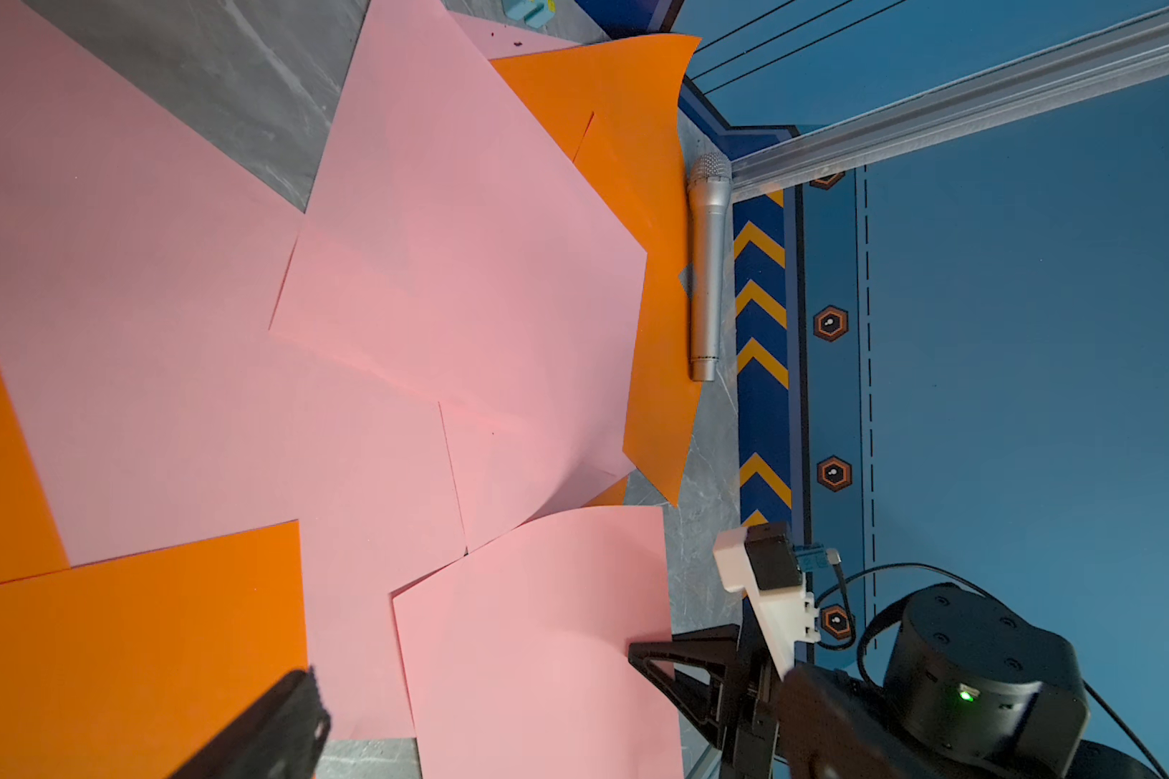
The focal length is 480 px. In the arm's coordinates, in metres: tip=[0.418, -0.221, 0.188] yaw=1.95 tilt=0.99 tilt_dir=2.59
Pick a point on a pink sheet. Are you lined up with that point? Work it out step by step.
Pink sheet: pixel (465, 278)
Going straight down, the gripper lands at: (238, 566)
Gap right in the image: about 0.117 m
Gap up in the image: about 0.145 m
Image right, in the arm's axes = (cos(yaw), sin(yaw)) = (cos(1.95), sin(1.95)) = (-0.370, 0.929)
Image up, in the arm's axes = (-sin(yaw), cos(yaw)) = (-0.929, -0.370)
Move = gap right * image right + gap up * image up = 0.117 * (-0.370, 0.929) + 0.145 * (-0.929, -0.370) = (-0.178, 0.055) m
New position = tip + move = (0.418, -0.221) + (-0.178, 0.055) = (0.240, -0.166) m
Length of the move = sqrt((-0.178)^2 + 0.055^2) = 0.186 m
Lined up (within 0.02 m)? 0.186 >= 0.02, so no
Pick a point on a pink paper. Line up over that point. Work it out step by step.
Pink paper: pixel (551, 750)
Going straight down, the gripper lands at: (238, 566)
Gap right in the image: about 0.206 m
Gap up in the image: about -0.159 m
Image right, in the arm's axes = (cos(yaw), sin(yaw)) = (cos(1.95), sin(1.95)) = (-0.370, 0.929)
Image up, in the arm's axes = (-sin(yaw), cos(yaw)) = (-0.929, -0.370)
Move = gap right * image right + gap up * image up = 0.206 * (-0.370, 0.929) + (-0.159) * (-0.929, -0.370) = (0.071, 0.250) m
New position = tip + move = (0.418, -0.221) + (0.071, 0.250) = (0.489, 0.029) m
Length of the move = sqrt(0.071^2 + 0.250^2) = 0.260 m
Already lined up (within 0.02 m)? 0.260 >= 0.02, so no
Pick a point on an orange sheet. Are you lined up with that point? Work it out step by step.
Orange sheet: pixel (599, 94)
Going straight down, the gripper lands at: (238, 566)
Gap right in the image: about 0.258 m
Gap up in the image: about 0.330 m
Image right, in the arm's axes = (cos(yaw), sin(yaw)) = (cos(1.95), sin(1.95)) = (-0.370, 0.929)
Image up, in the arm's axes = (-sin(yaw), cos(yaw)) = (-0.929, -0.370)
Move = gap right * image right + gap up * image up = 0.258 * (-0.370, 0.929) + 0.330 * (-0.929, -0.370) = (-0.402, 0.118) m
New position = tip + move = (0.418, -0.221) + (-0.402, 0.118) = (0.016, -0.103) m
Length of the move = sqrt((-0.402)^2 + 0.118^2) = 0.419 m
Lined up (within 0.02 m)? 0.419 >= 0.02, so no
